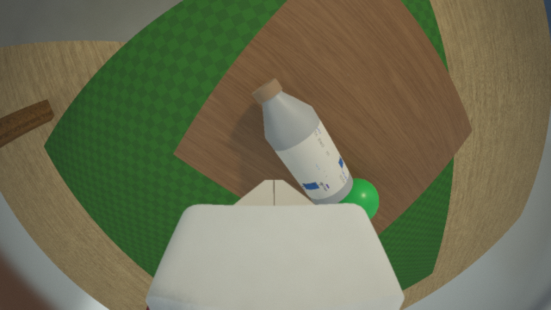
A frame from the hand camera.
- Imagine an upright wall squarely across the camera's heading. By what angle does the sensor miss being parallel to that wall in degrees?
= 65
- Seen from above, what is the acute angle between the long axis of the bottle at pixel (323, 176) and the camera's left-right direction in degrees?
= 56
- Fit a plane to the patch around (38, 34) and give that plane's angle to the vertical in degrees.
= 0
